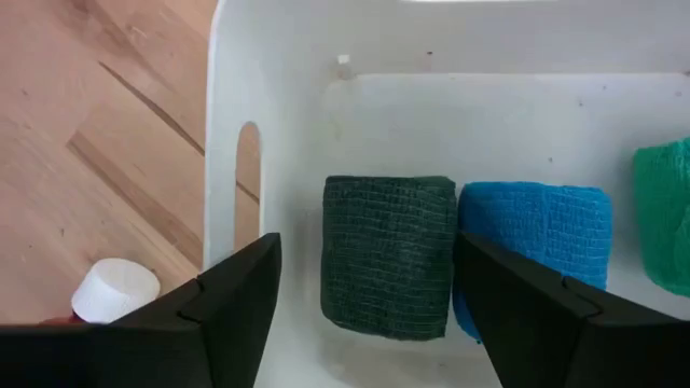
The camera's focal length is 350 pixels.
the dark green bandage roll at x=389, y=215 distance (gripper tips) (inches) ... 0.5
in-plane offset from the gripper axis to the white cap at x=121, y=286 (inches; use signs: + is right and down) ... -4.2, 1.4
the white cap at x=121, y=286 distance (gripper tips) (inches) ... 4.6
